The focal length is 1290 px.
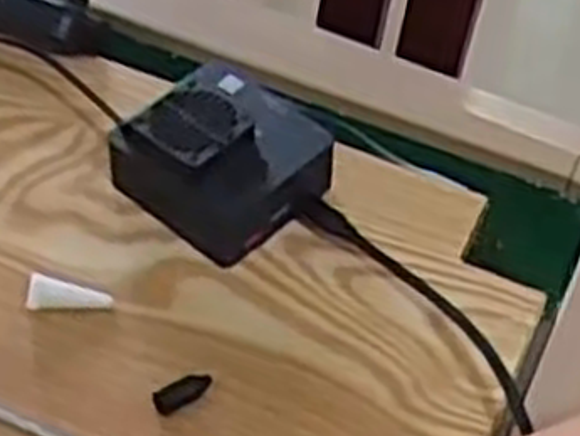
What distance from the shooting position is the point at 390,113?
2.115 ft

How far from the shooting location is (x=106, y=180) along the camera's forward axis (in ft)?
1.960

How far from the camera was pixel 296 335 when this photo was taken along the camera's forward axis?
547 millimetres

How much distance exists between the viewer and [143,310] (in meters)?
0.553

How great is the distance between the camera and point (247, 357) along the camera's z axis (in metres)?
0.540

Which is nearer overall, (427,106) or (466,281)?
(466,281)

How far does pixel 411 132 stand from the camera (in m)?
0.641

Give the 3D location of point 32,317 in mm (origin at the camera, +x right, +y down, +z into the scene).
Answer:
(-106, 41, 550)

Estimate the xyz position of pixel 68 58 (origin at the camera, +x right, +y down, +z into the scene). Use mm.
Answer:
(-109, -79, 641)

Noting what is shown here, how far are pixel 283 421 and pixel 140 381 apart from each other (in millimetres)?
60

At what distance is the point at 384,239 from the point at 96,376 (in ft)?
0.463

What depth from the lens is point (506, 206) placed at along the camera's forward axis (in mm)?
622

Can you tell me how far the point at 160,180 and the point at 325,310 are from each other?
9.1 centimetres

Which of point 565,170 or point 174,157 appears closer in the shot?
point 174,157

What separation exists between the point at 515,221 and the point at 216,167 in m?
0.157

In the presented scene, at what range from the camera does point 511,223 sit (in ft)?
2.030

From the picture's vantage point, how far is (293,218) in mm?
577

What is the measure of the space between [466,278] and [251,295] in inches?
3.75

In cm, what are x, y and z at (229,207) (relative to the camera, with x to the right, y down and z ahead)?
(-2.6, -0.5, 56.0)

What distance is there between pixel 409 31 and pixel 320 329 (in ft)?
2.105

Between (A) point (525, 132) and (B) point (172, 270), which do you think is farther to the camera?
(A) point (525, 132)
